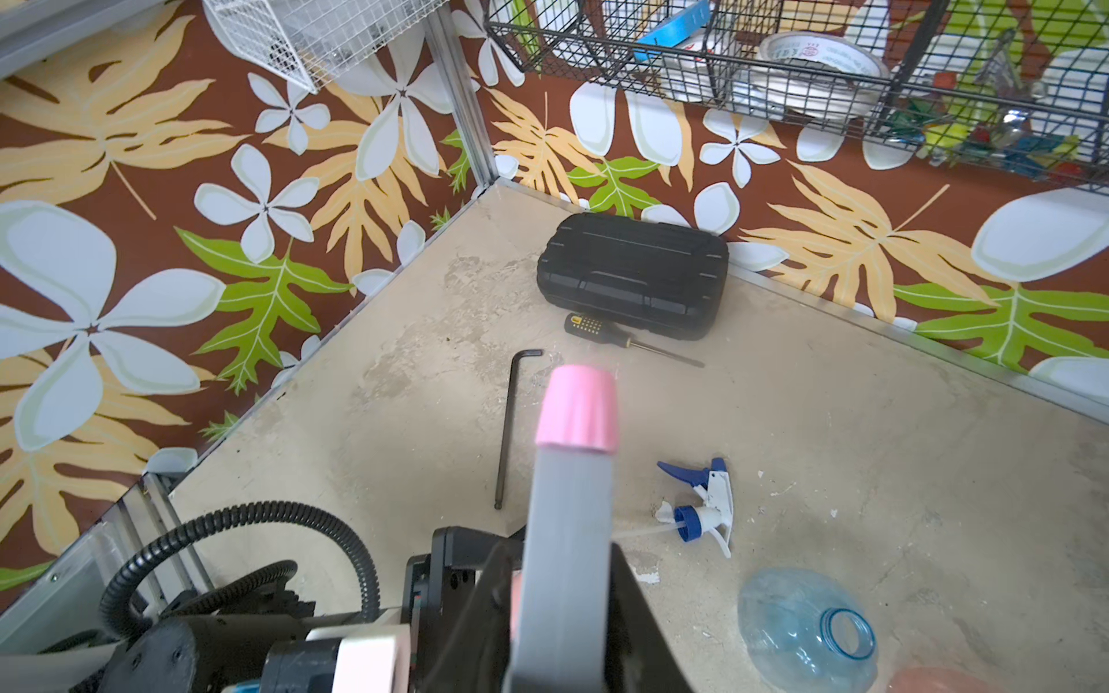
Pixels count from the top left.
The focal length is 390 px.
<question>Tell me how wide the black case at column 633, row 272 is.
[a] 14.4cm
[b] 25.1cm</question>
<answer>[a]</answer>
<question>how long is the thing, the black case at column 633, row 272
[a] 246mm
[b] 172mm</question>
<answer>[a]</answer>
